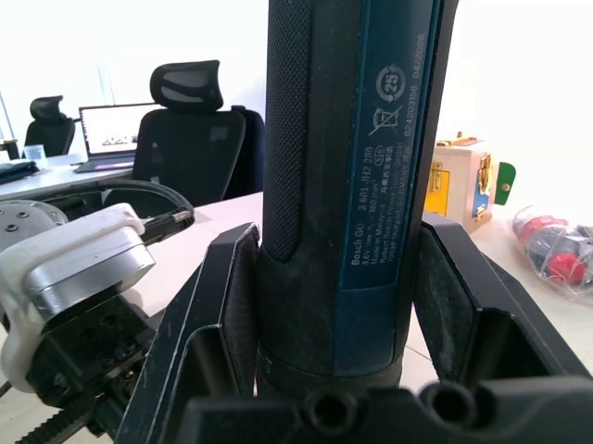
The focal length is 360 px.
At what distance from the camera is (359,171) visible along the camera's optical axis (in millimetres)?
67

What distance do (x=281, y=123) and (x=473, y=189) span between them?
517mm

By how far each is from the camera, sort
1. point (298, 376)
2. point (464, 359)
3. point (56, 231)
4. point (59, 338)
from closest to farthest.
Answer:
point (464, 359) < point (298, 376) < point (56, 231) < point (59, 338)

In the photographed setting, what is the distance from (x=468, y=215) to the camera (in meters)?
0.533

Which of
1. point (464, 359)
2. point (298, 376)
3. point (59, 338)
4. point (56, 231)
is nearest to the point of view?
point (464, 359)

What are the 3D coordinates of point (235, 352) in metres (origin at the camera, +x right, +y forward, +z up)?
(-0.012, 0.067, -0.025)

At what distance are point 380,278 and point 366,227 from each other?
1.3 centimetres

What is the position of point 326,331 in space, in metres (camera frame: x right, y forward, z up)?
(0.006, 0.080, -0.025)

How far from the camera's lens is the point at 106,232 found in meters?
0.119

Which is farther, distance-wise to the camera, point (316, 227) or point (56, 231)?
point (56, 231)

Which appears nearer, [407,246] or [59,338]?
[407,246]

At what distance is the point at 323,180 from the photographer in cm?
6.9

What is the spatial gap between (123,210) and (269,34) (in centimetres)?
8.3

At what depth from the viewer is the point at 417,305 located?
0.280 ft

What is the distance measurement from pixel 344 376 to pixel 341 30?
71mm

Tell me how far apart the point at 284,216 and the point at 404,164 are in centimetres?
2.6

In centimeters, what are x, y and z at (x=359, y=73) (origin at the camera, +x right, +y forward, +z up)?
(1.1, 6.4, 2.6)

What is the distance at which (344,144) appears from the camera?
0.218ft

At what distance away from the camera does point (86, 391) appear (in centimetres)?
14.8

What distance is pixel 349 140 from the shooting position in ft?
0.217

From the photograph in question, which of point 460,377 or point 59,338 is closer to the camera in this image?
point 460,377

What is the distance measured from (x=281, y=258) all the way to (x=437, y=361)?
0.038 meters

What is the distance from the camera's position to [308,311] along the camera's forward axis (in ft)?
0.260
